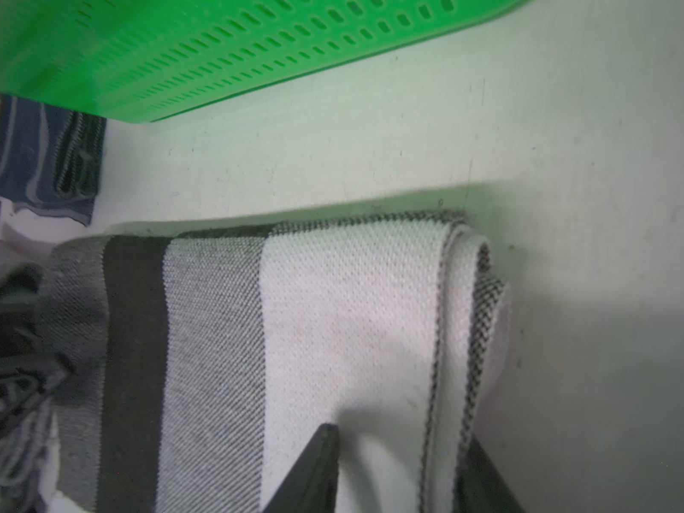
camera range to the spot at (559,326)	0.081 metres.
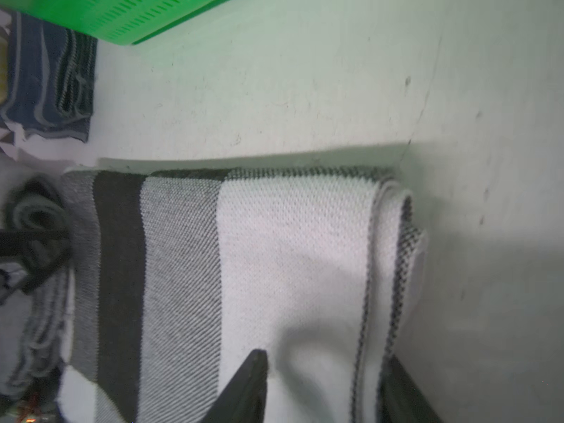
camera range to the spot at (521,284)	0.071 metres.
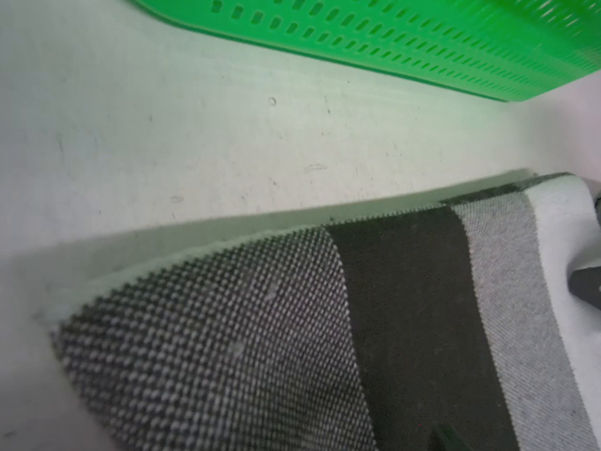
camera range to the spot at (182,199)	0.107 metres.
